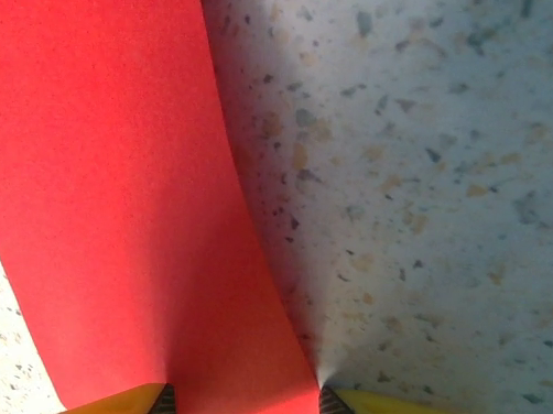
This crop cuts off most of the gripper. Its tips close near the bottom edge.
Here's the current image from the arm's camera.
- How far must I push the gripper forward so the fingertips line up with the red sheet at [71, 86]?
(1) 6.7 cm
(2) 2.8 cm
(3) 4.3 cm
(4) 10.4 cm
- (2)
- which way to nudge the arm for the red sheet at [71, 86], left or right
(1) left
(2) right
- (1)
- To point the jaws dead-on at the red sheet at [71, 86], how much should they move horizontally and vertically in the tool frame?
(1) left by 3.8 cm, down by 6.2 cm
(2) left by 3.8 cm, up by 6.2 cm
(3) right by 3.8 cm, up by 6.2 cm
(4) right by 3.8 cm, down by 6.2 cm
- (2)
